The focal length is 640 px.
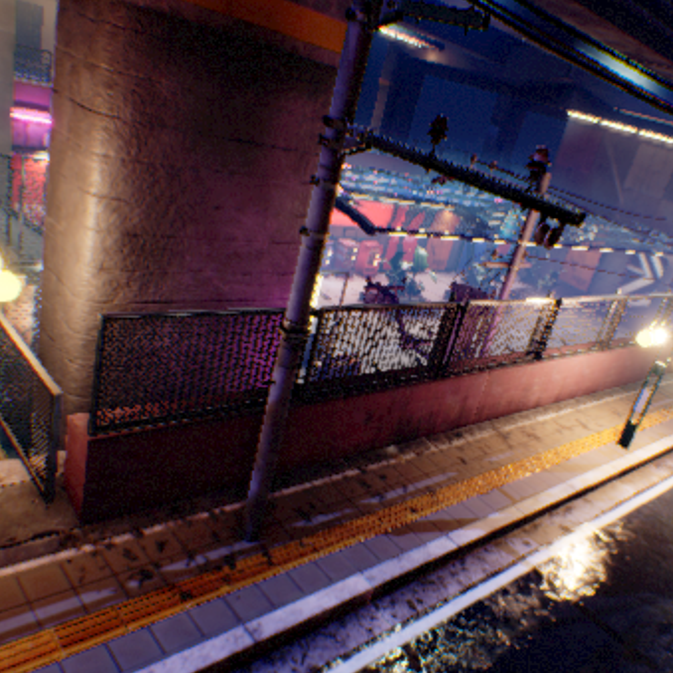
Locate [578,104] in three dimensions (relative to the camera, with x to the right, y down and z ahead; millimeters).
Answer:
(14545, -13747, 36815)

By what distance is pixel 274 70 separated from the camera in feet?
24.3

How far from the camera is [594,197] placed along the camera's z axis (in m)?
45.4

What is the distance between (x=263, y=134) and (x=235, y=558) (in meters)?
4.71

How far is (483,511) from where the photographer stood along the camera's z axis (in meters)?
8.03

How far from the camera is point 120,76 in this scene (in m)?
6.56

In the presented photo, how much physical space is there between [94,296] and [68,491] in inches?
82.6

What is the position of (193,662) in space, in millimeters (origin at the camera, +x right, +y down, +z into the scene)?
(-1126, 2657, 5240)

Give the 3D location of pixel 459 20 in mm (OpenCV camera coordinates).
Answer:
(839, -2075, 4223)

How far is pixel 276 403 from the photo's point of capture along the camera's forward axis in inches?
240

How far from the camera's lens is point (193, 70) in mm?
6882

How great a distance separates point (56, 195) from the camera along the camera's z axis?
7618 millimetres

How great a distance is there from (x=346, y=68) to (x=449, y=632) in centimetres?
535

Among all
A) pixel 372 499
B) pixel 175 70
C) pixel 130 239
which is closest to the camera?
pixel 175 70

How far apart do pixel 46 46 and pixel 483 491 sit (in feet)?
151

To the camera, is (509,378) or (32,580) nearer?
(32,580)

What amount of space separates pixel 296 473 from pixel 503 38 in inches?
1470

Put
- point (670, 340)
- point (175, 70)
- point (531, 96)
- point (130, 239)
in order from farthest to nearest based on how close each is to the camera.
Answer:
point (531, 96) > point (670, 340) > point (130, 239) > point (175, 70)

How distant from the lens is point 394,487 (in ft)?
26.7

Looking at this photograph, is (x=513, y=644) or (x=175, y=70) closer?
(x=513, y=644)

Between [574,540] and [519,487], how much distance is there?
1.05 metres

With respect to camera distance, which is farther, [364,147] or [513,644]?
[513,644]

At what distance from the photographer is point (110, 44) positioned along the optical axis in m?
6.44
